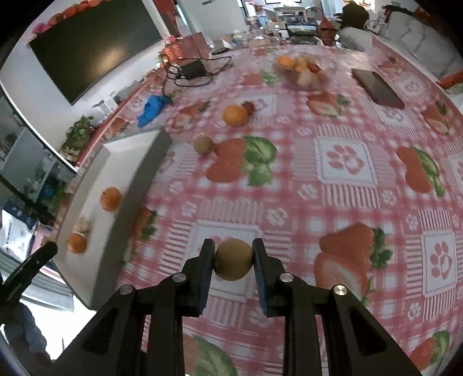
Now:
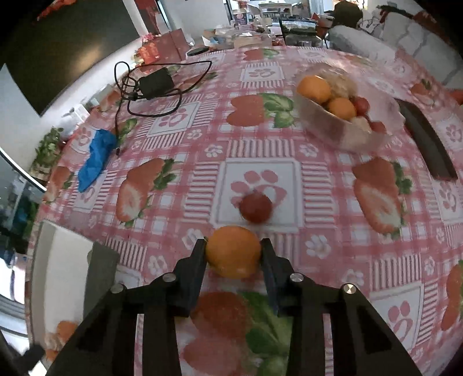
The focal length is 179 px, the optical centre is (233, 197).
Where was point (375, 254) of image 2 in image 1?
[318, 123]
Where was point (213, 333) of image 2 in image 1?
[227, 155]
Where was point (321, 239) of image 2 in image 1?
[285, 117]
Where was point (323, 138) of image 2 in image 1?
[289, 84]
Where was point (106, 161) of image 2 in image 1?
[161, 109]
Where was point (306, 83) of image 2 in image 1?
[280, 59]
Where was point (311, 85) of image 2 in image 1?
[283, 60]
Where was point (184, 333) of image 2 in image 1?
[209, 160]
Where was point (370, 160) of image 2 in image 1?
[320, 93]
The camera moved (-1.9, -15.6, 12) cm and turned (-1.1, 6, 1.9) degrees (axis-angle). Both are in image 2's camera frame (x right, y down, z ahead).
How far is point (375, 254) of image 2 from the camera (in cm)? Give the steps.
Match in image 1: (318, 123)
Lens distortion: too large to triangulate
Estimated depth ≈ 10.2 cm
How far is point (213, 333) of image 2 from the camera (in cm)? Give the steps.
Match in image 1: (227, 155)
Lens distortion: too large to triangulate
Estimated depth ≈ 10.2 cm
